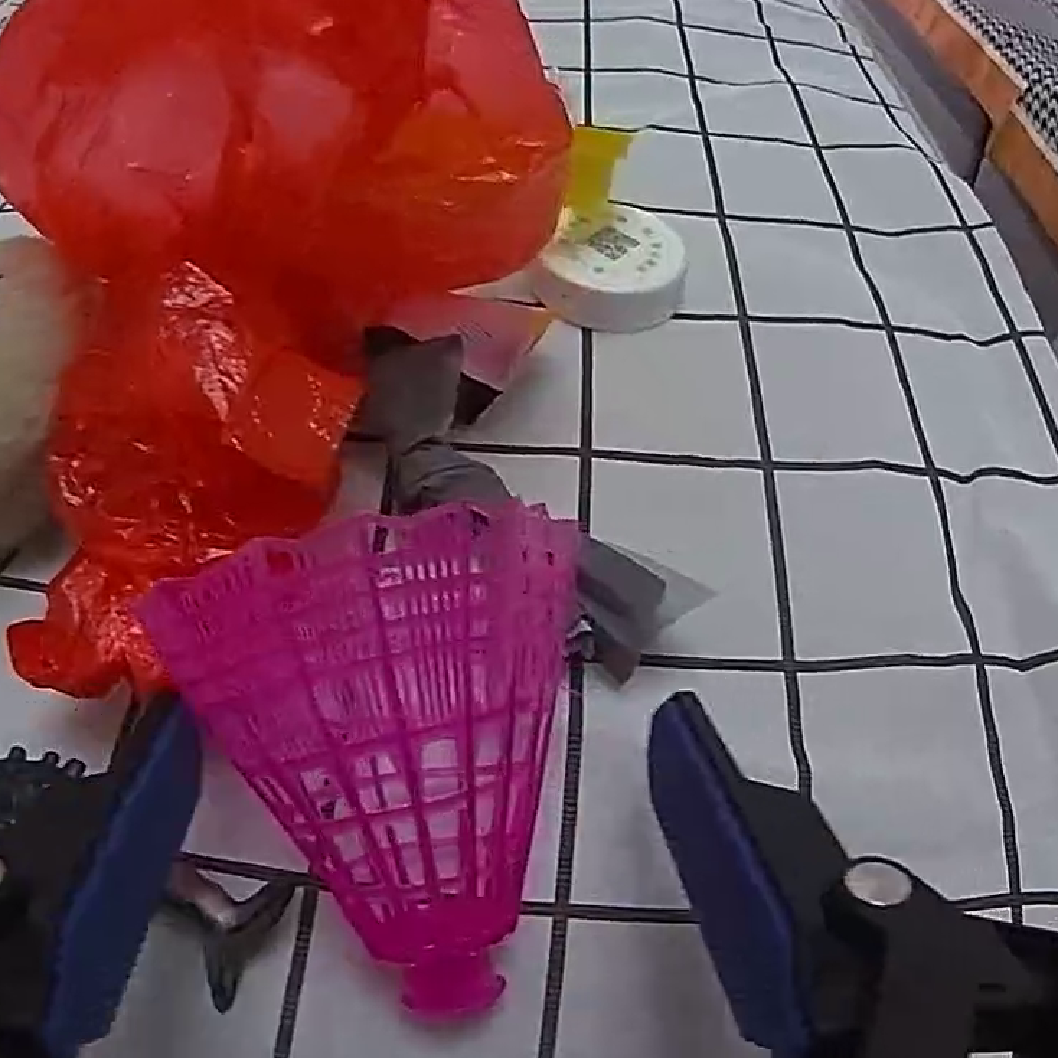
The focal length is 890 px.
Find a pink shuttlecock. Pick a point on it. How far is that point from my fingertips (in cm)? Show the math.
Where the fingertips would meet: pixel (425, 712), depth ≈ 13.1 cm
Pink shuttlecock: pixel (372, 670), depth ≈ 10.0 cm
Forward = object depth - fingertip depth = 10.0 - 13.1 = -3.1 cm
Right of the fingertips ≈ -0.6 cm
Down from the fingertips ≈ -1.3 cm
Straight-line distance = √(forward² + right² + down²) = √((-3.1)² + (-0.6)² + (-1.3)²) = 3.4 cm
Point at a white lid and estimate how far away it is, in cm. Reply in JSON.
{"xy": [606, 273], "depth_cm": 19.9}
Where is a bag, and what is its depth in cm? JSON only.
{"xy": [277, 111], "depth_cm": 12.2}
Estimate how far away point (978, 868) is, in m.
0.115
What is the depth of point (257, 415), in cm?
12.7
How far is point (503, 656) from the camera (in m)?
0.104
